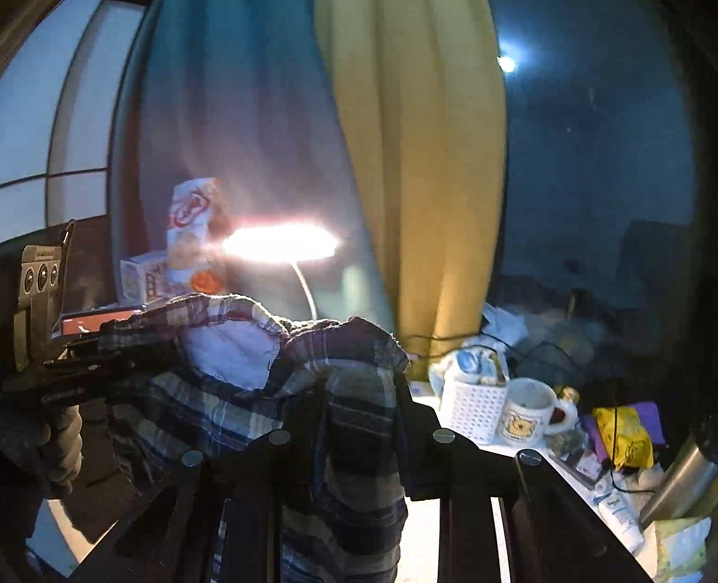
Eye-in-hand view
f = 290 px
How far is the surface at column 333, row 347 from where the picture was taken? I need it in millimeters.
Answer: Around 108 millimeters.
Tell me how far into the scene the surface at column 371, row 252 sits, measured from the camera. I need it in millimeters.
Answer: 414 millimeters from the camera.
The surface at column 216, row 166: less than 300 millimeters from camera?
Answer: no
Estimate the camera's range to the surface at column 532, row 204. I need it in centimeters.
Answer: I'd estimate 43.3 centimeters.
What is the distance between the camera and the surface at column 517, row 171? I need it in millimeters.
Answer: Maybe 435 millimeters.
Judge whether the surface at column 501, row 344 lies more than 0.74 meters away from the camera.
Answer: no
